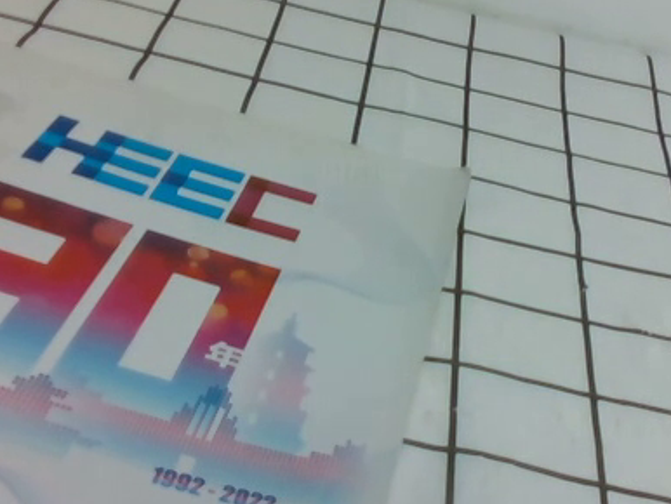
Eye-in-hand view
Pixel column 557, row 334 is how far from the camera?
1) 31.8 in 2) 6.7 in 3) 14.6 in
3
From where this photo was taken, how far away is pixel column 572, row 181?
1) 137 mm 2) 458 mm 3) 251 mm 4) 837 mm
2
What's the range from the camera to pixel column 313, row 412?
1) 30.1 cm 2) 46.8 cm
1
